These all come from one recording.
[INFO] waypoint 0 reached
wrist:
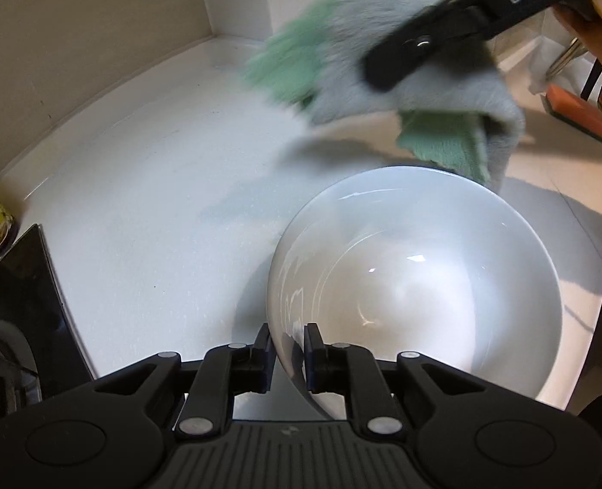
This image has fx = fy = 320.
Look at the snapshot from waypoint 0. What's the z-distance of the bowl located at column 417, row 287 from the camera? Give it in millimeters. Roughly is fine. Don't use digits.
Two hundred twenty-three millimetres.
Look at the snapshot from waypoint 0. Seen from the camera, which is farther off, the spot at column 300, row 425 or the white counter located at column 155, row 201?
The white counter located at column 155, row 201.
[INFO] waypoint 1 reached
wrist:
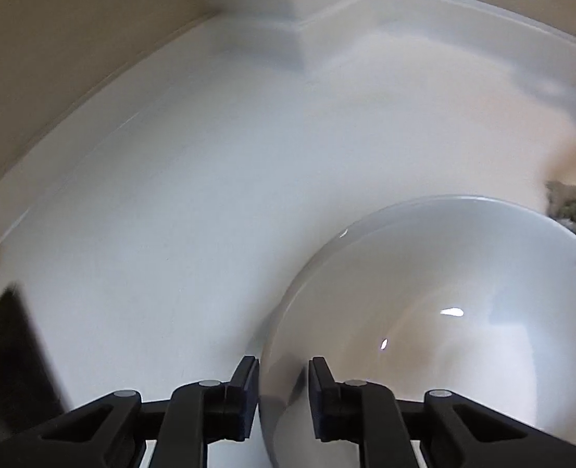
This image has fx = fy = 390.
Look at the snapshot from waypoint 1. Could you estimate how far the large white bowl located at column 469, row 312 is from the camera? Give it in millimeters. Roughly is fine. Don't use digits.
One hundred ninety-five millimetres.
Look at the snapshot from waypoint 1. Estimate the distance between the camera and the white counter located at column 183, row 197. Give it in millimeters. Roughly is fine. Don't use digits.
Three hundred ninety-seven millimetres.
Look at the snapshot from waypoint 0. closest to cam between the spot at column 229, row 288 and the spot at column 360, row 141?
The spot at column 229, row 288.
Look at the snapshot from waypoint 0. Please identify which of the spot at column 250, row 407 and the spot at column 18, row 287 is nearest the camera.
The spot at column 250, row 407.
